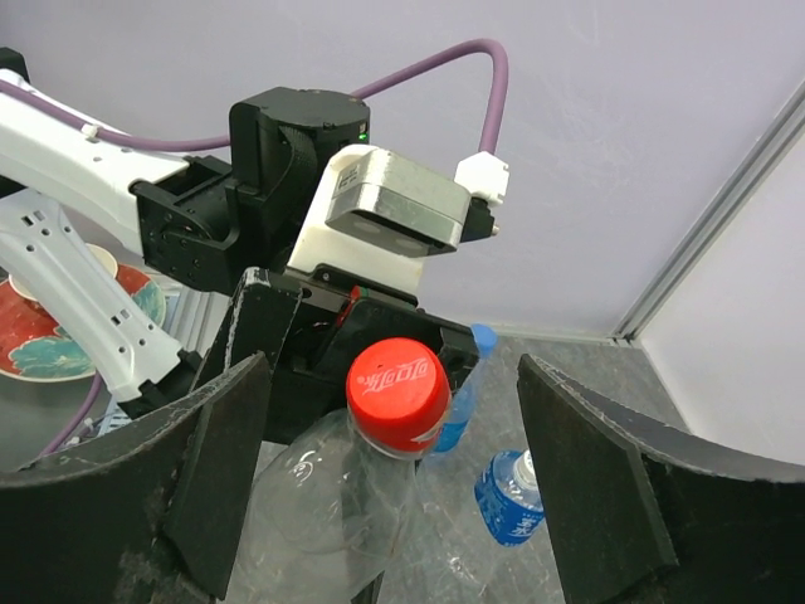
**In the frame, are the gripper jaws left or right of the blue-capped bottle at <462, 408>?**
left

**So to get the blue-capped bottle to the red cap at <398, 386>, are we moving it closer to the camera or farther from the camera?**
closer

